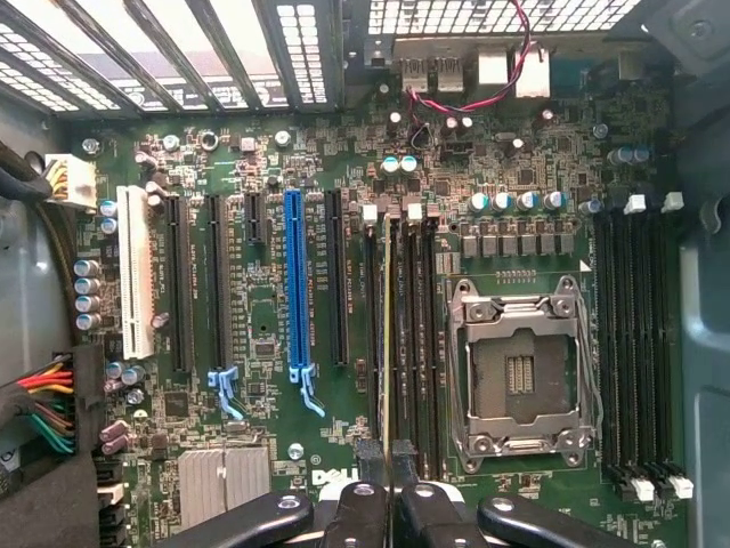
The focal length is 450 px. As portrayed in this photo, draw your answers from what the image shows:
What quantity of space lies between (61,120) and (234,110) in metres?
0.089

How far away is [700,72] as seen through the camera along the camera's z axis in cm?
19.2

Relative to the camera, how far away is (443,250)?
0.240m

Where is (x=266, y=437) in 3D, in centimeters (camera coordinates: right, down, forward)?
(-5.2, 8.4, 23.7)

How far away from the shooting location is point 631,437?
24.0 centimetres

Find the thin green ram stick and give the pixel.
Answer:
[382, 330]

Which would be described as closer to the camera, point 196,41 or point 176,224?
point 196,41

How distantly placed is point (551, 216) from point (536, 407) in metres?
0.103

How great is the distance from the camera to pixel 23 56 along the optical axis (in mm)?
168

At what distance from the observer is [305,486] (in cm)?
23.8

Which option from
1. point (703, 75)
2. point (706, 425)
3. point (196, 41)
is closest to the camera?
point (196, 41)

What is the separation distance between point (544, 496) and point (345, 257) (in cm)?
16.9

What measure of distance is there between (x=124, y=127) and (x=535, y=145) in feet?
0.718

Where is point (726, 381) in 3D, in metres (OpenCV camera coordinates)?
(0.178, 0.050, 0.218)

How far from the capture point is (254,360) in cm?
23.7

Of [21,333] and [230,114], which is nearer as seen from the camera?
[21,333]

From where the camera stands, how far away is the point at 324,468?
238 millimetres

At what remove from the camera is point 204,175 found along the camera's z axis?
0.236 meters
